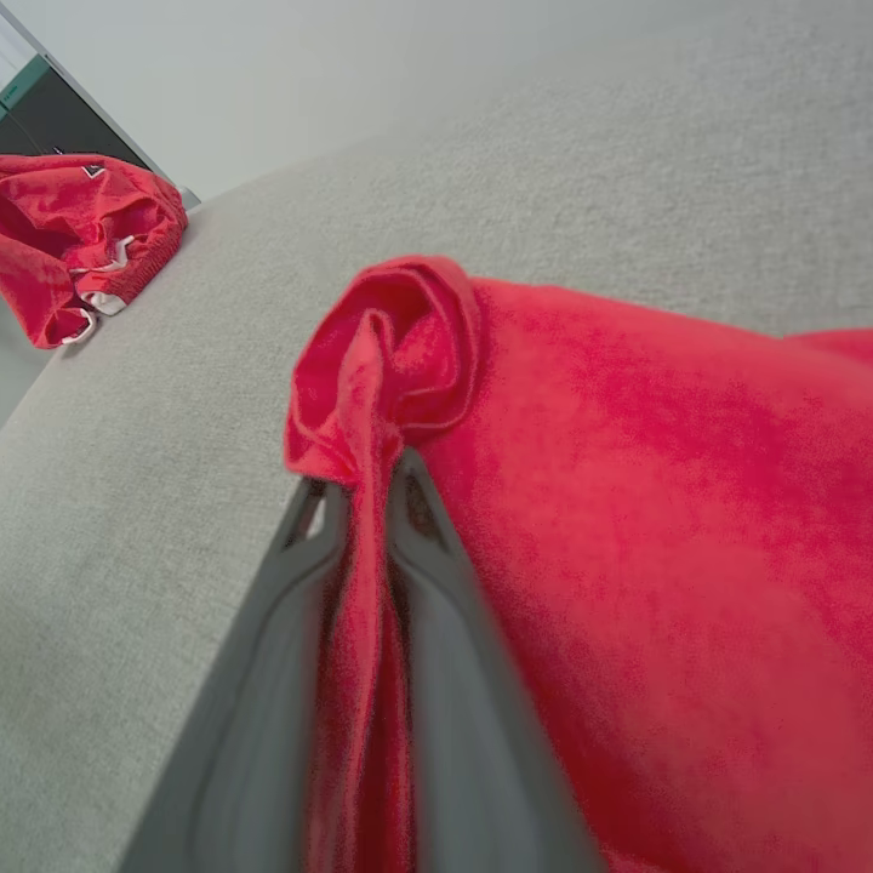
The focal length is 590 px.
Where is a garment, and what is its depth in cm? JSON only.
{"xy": [76, 216], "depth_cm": 45.2}
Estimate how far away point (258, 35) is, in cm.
69.3
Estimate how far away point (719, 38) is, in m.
0.238
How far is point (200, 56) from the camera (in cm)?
76.0
